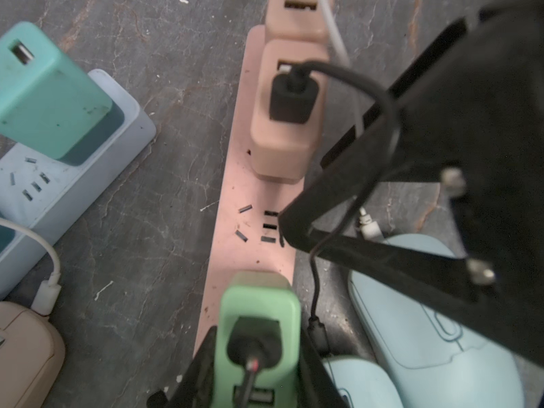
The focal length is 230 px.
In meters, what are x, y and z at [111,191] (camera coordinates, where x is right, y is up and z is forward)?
(-0.110, 0.008, 0.149)

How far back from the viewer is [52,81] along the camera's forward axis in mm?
86

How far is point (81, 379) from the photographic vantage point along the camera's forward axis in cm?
13.0

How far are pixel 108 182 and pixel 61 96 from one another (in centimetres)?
6.4

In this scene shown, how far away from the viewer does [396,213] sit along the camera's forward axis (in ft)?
0.505

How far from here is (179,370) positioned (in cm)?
13.4

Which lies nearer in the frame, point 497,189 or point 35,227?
point 497,189

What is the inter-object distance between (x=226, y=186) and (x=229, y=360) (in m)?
0.076

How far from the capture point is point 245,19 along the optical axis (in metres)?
0.173

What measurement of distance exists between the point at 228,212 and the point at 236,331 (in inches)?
2.45

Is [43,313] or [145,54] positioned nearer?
[43,313]

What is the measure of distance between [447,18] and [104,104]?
0.773 ft

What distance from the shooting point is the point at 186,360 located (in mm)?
134

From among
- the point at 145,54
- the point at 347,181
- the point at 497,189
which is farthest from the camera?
the point at 145,54

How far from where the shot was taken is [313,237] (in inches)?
3.68

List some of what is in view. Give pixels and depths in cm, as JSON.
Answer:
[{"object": "pink adapter", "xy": [283, 141], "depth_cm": 8.5}, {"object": "blue power strip", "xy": [64, 184], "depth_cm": 12.0}, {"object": "green adapter", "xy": [258, 300], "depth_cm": 7.1}, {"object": "pink power strip", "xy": [247, 198], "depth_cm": 11.9}]

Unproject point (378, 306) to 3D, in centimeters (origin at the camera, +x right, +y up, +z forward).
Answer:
(5.4, -5.0, 12.2)

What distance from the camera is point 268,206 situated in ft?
0.390
